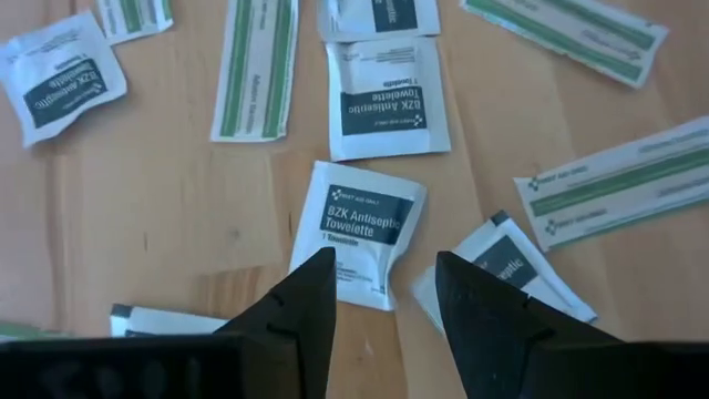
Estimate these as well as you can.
Sorting the square white packet located at x=388, y=101 and the green strip located at x=690, y=161 by pixel row counted from the top, smallest first, which ends up first in the list: the square white packet located at x=388, y=101 or the green strip located at x=690, y=161?
Answer: the square white packet
If the camera had to dodge the green strip located at x=690, y=161, which way should it dodge, left or right?
Answer: left
Looking through the camera, which side of the square white packet located at x=388, y=101 does the green strip located at x=690, y=161 not sit on, right or left?
Answer: left
Looking at this photo, which side of the square white packet located at x=388, y=101 holds the green-and-white strip located at x=252, y=106, right or left?
Answer: left
